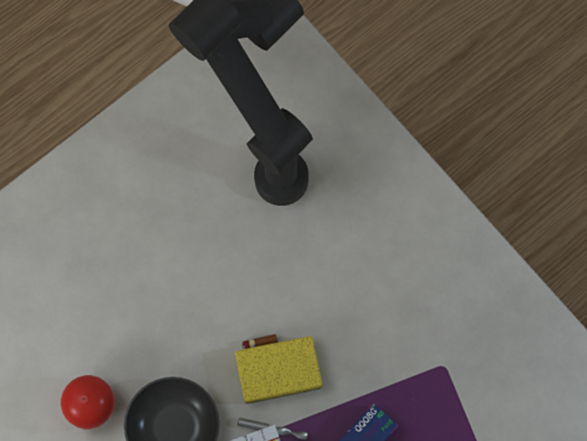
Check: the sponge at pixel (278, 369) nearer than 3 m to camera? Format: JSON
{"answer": true}
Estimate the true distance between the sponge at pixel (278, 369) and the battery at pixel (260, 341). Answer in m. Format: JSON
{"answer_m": 0.05}
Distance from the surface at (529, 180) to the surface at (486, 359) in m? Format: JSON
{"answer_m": 0.83}
